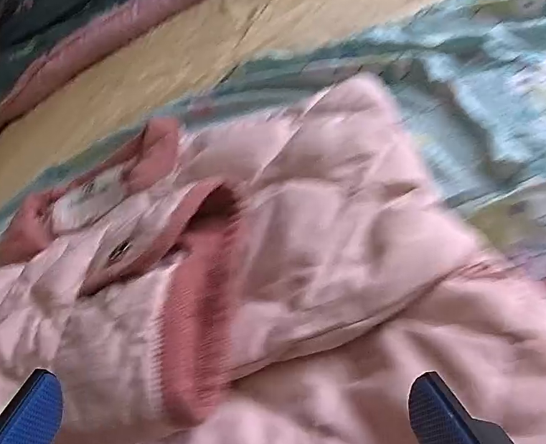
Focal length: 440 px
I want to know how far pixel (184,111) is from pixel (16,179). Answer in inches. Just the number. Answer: 16.6
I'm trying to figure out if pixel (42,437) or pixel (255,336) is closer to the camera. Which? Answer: pixel (42,437)
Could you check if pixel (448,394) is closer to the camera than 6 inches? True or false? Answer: True
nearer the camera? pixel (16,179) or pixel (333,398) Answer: pixel (333,398)
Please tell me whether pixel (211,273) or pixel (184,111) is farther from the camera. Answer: pixel (184,111)
